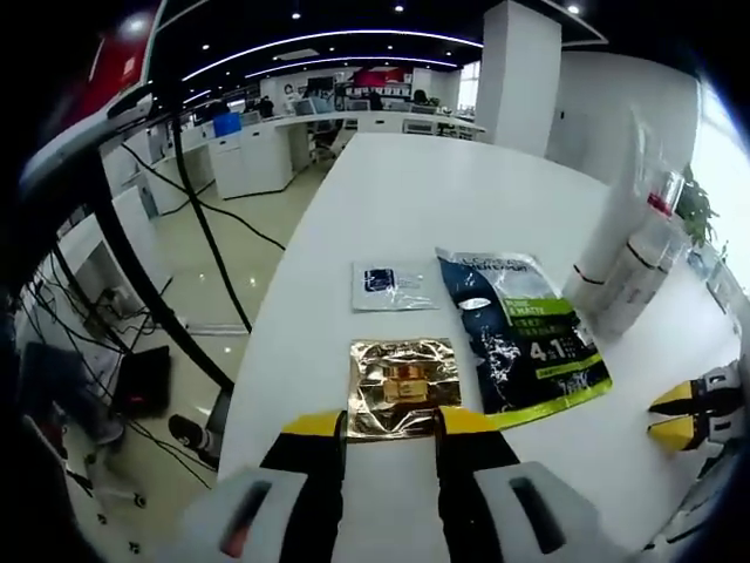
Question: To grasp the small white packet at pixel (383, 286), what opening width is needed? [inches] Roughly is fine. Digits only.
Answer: 3

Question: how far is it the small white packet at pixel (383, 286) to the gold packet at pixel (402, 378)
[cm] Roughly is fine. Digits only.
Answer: 8

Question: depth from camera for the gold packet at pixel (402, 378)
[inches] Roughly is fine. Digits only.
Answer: 5

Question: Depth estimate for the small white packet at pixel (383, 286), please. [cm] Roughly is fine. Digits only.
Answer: 19

